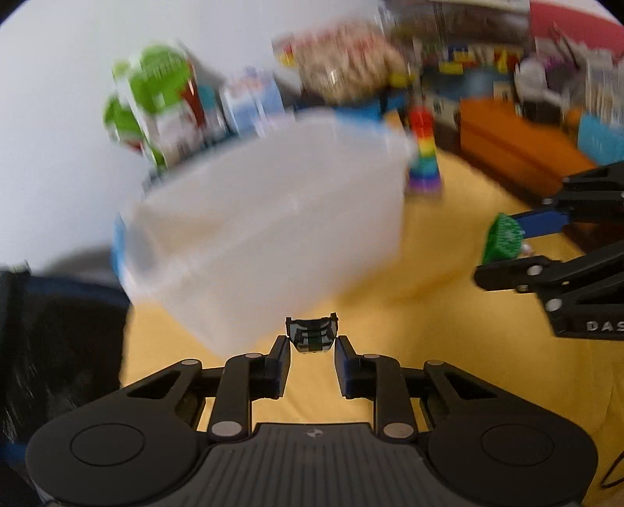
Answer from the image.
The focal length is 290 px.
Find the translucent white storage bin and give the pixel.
column 269, row 218
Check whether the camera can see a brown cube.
No.
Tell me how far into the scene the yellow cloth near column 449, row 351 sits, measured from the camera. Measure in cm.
23.3 cm.
